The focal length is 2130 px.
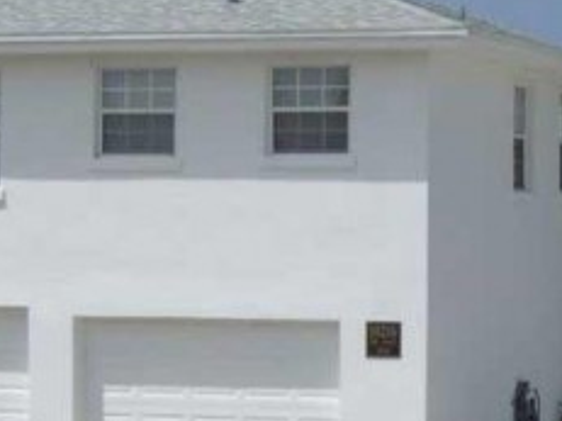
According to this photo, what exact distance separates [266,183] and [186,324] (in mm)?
1629

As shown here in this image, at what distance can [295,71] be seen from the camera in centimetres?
2016

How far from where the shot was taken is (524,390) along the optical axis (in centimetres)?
2262

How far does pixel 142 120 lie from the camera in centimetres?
2067

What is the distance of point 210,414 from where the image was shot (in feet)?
67.6

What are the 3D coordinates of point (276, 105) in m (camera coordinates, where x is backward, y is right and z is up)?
(-20.28, -0.05, 0.99)

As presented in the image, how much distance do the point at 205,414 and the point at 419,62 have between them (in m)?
4.01

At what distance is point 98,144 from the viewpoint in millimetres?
20771

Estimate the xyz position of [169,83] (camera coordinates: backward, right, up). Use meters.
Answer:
(-20.57, -1.08, 1.22)

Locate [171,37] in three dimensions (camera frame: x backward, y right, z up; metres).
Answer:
(-19.95, -1.02, 1.61)

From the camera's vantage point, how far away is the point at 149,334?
68.4ft

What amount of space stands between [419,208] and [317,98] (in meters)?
1.47

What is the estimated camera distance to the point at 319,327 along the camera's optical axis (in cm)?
2023

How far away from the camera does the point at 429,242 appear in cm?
1971

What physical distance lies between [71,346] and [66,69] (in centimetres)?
268

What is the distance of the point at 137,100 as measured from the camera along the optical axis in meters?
20.7
